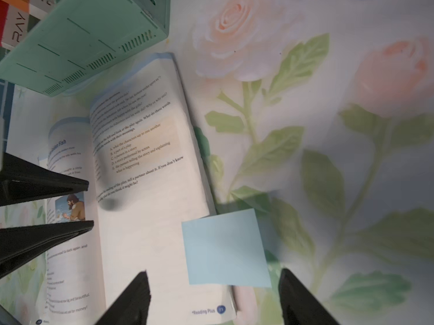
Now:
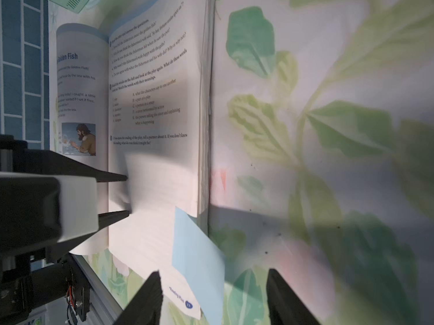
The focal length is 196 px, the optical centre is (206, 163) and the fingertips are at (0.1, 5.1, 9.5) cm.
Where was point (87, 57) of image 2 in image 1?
[73, 139]
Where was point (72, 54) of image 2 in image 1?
[62, 141]
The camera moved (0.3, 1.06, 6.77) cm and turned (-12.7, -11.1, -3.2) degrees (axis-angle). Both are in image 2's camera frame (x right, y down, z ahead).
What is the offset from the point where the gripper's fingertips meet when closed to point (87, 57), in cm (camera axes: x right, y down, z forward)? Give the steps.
In image 1: (73, 139)
Lens distortion: small, but non-square pixels can throw off triangulation
Depth by eye ≈ 22.9 cm
Right of the camera ≈ -13.9 cm
Down from the camera ≈ -11.7 cm
From the fingertips = (right, down, depth) - fingertips = (-13.9, -11.7, 22.9) - (0.1, 5.1, 9.5) = (-14.0, -16.8, 13.4) cm
If I closed now, would that point be between the fingertips? no
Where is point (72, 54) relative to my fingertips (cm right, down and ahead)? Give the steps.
In image 1: (62, 141)
Lens distortion: small, but non-square pixels can throw off triangulation
Depth by eye ≈ 22.6 cm
Right of the camera ≈ -15.5 cm
Down from the camera ≈ -11.9 cm
From the fingertips = (right, down, depth) - fingertips = (-15.5, -11.9, 22.6) - (0.1, 5.1, 9.5) = (-15.6, -17.0, 13.1) cm
If I closed now, would that point be between the fingertips? no
